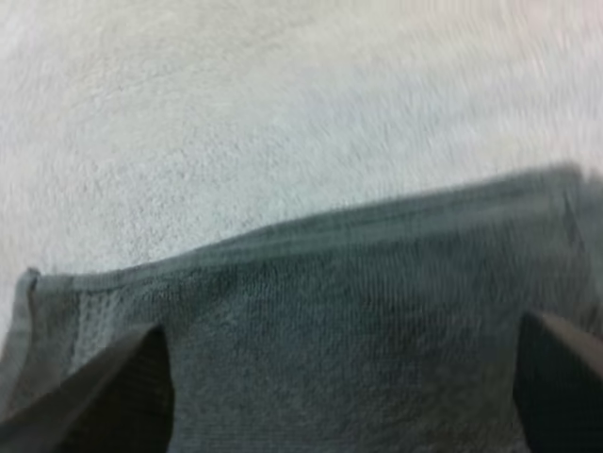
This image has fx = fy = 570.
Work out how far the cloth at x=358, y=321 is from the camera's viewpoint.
0.230 m
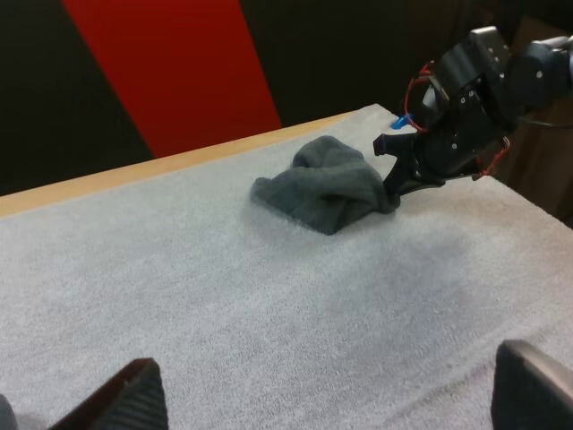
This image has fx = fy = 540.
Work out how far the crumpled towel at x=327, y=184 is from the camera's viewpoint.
0.645 m
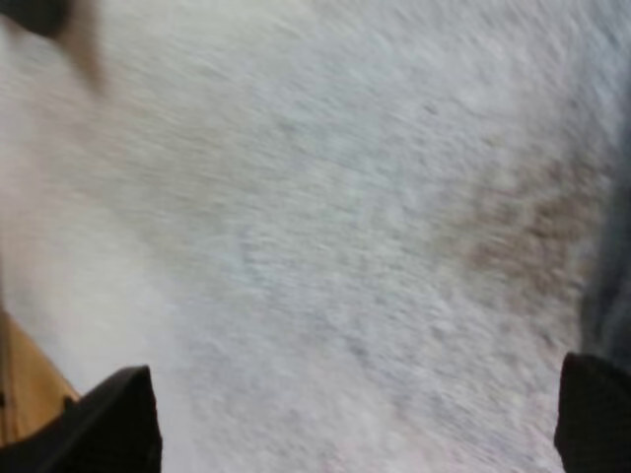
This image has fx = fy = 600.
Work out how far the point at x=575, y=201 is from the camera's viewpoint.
0.148 m
